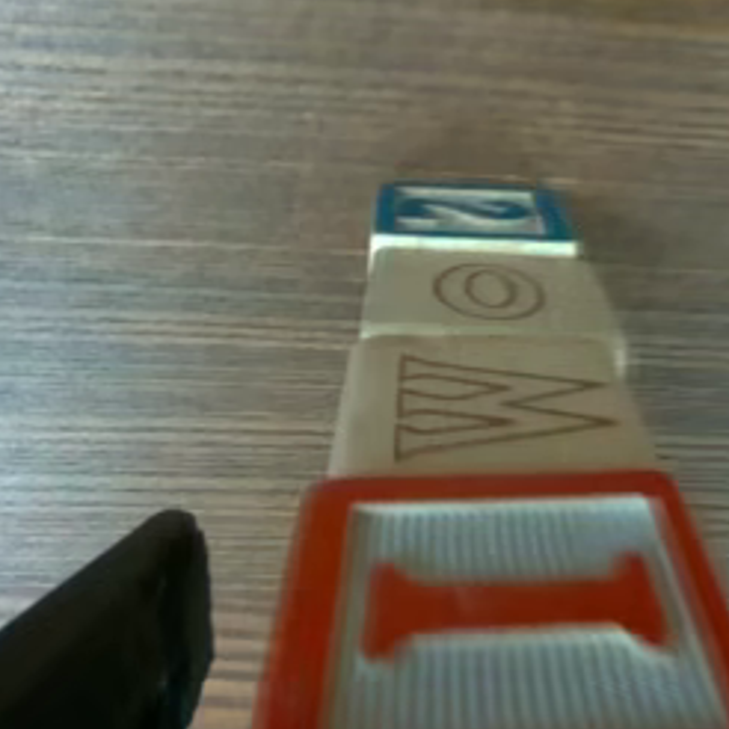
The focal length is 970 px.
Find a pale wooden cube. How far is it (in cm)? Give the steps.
Pixel: (460, 401)
Endpoints: (342, 405), (632, 405)
Span in pixels = 632 - 342 = 290 px
Real span ≈ 2.8 cm
Distance from the camera = focal length · real span / span in pixels = 970 · 2.8 / 290 = 9.4 cm
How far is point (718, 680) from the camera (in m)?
0.056
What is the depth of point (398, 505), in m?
0.072
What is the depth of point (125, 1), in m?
0.151
